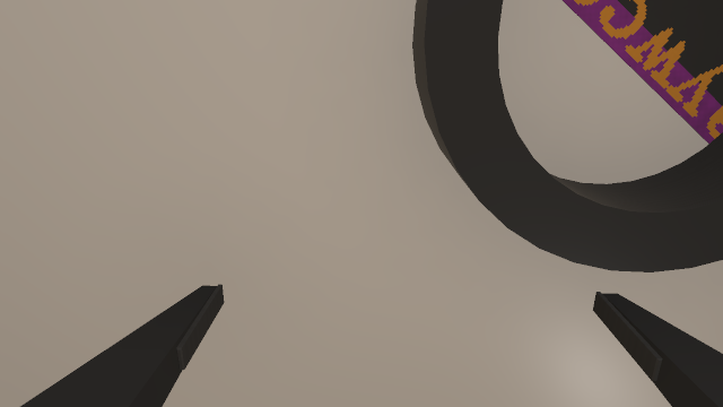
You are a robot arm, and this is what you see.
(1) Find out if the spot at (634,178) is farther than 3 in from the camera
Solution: yes
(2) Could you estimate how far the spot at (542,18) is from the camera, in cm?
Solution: Looks like 11.2 cm.
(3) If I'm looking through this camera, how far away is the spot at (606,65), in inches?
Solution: Estimated at 4.6 in.
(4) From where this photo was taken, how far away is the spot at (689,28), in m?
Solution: 0.113 m.
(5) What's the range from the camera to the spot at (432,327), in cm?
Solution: Maybe 13.9 cm.
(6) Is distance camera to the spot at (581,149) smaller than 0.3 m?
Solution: yes
